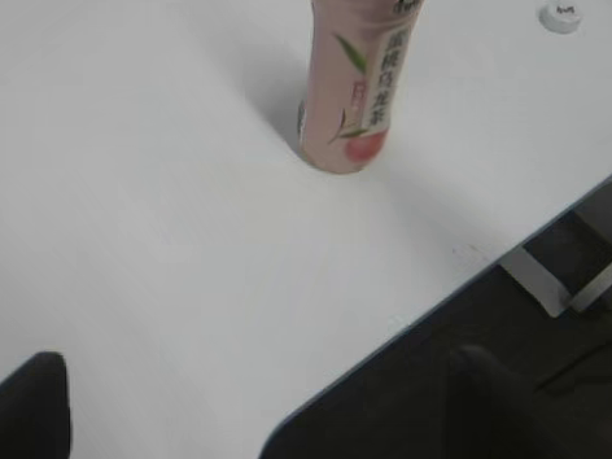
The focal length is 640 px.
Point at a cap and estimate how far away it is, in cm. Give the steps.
Location: (560, 17)
Opposite edges: (545, 2), (573, 31)
Size in the image = sqrt((573 - 545)^2 + (31 - 2)^2) = 40 px
Real size ≈ 3.0 cm
Depth = focal length * real size / size in the image = 640 * 3.0 / 40 = 48.0 cm
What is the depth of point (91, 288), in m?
0.378
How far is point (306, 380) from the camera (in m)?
0.344
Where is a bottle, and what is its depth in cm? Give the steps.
Location: (362, 49)
Opposite edges: (311, 41), (408, 49)
Size in the image = sqrt((408 - 311)^2 + (49 - 41)^2) = 97 px
Real size ≈ 5.1 cm
Depth = focal length * real size / size in the image = 640 * 5.1 / 97 = 33.6 cm
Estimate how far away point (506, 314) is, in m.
1.111
